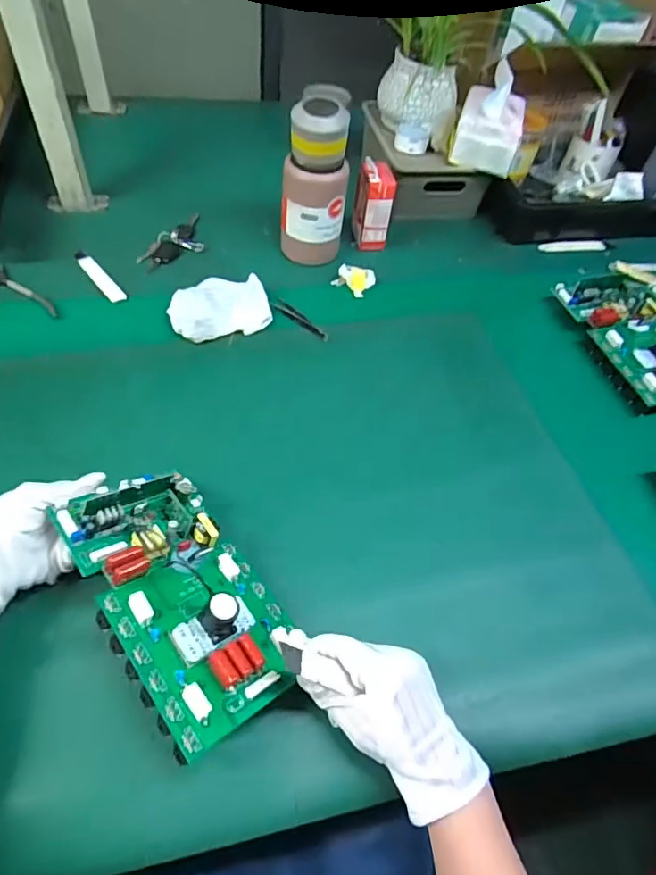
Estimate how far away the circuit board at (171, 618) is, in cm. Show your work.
Endpoints: (101, 487), (244, 724)
Actual size ~ 22.5 cm
Size in the image = sqrt((244 - 101)**2 + (724 - 487)**2) = 277 px
Focal length ~ 520 px
Depth = focal length * actual size / size in the image = 520 * 22.5 / 277 = 42.2 cm
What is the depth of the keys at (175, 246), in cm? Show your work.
Endpoints: (136, 262), (196, 232)
Actual size ~ 10.2 cm
Size in the image = sqrt((196 - 136)**2 + (262 - 232)**2) = 67 px
Depth = focal length * actual size / size in the image = 520 * 10.2 / 67 = 79.2 cm
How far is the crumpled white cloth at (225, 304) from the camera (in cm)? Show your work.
Endpoints: (166, 313), (268, 297)
Actual size ~ 13.7 cm
Size in the image = sqrt((268 - 166)**2 + (313 - 297)**2) = 103 px
Depth = focal length * actual size / size in the image = 520 * 13.7 / 103 = 69.2 cm
